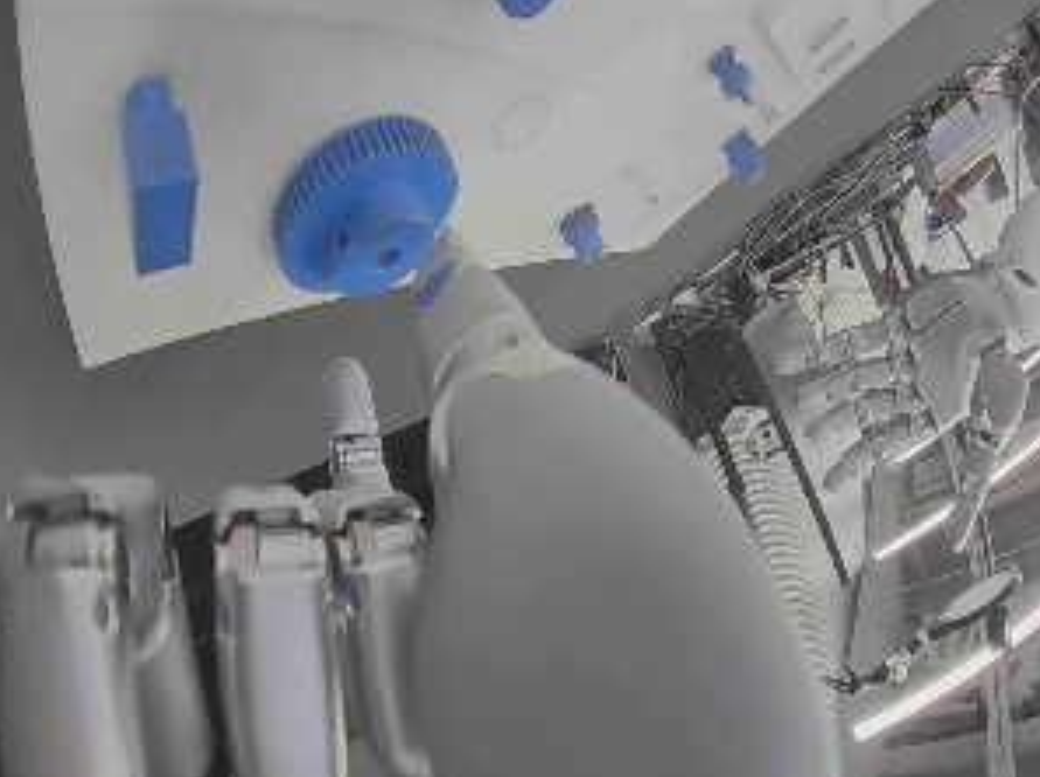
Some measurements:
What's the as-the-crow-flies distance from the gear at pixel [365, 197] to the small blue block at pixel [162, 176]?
2.5in or so.
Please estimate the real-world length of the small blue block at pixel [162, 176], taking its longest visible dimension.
Maybe 1.3in.
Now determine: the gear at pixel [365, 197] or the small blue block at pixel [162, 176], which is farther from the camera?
The gear is the more distant one.
